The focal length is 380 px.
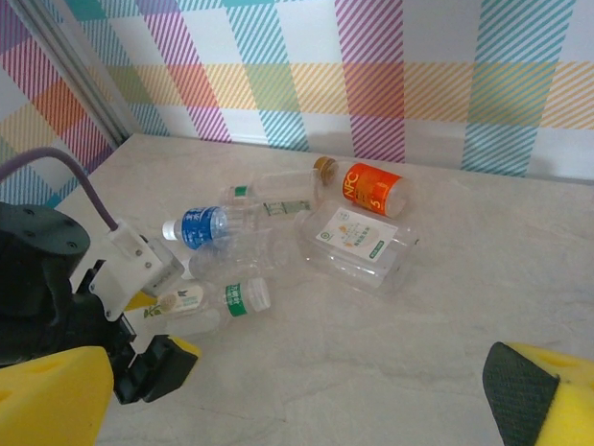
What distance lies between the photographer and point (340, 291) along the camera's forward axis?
486 millimetres

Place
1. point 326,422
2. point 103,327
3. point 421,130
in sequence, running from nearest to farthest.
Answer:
1. point 103,327
2. point 326,422
3. point 421,130

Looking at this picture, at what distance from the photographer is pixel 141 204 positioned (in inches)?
27.49

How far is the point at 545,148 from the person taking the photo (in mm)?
510

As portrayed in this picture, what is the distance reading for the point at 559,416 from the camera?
0.070 m

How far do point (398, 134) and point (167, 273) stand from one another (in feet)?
1.369

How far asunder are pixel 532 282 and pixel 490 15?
308 mm

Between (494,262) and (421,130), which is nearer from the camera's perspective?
(494,262)

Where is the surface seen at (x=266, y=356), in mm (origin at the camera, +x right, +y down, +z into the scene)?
(-37, 159, 447)

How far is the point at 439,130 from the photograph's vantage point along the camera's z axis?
0.558m

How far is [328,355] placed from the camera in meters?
0.432

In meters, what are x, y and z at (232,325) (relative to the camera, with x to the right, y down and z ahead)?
(-0.083, 0.133, 0.485)

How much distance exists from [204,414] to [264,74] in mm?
502

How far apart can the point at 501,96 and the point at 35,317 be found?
553mm

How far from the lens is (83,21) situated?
2.284 feet

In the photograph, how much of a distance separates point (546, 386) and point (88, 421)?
0.316ft

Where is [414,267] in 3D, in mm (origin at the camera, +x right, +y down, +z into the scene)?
(150, 57, 485)

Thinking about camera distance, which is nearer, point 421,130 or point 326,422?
point 326,422

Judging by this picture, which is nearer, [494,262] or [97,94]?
[494,262]

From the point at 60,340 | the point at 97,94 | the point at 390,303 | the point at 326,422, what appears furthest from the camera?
the point at 97,94

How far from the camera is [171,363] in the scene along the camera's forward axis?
0.338 m

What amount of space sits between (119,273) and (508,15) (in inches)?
19.14

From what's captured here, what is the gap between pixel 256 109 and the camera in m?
0.682
